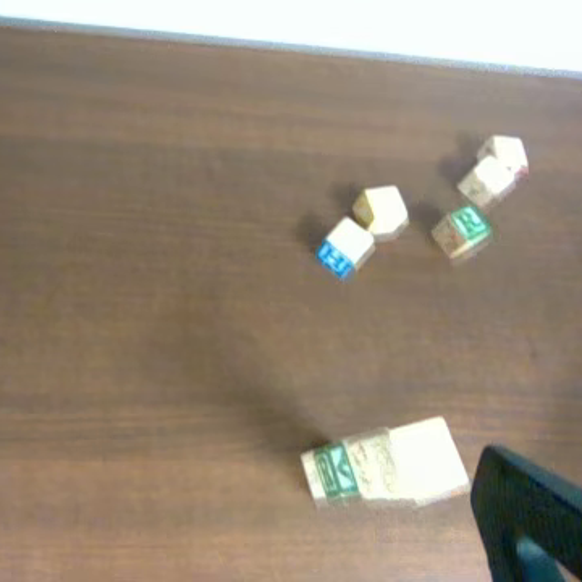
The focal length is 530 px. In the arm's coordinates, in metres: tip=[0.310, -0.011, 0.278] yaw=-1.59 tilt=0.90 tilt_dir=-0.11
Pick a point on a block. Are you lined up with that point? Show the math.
Block: pixel (382, 212)
Spot straight below the gripper: (165, 523)
Gap right in the picture ~ 0.171 m
Gap up in the picture ~ 0.246 m
Picture right, in the arm's axes = (cos(yaw), sin(yaw)) = (cos(-1.59), sin(-1.59)) = (-0.019, -1.000)
Picture up, in the arm's axes = (-sin(yaw), cos(yaw)) = (1.000, -0.019)
Move = gap right * picture right + gap up * picture up = 0.171 * (-0.019, -1.000) + 0.246 * (1.000, -0.019) = (0.243, -0.176) m
Target = tip + move = (0.310, -0.011) + (0.243, -0.176) = (0.553, -0.187) m
Distance to move = sqrt(0.243**2 + (-0.176)**2) = 0.300 m
Lined up (within 0.02 m)? 0.300 >= 0.02, so no
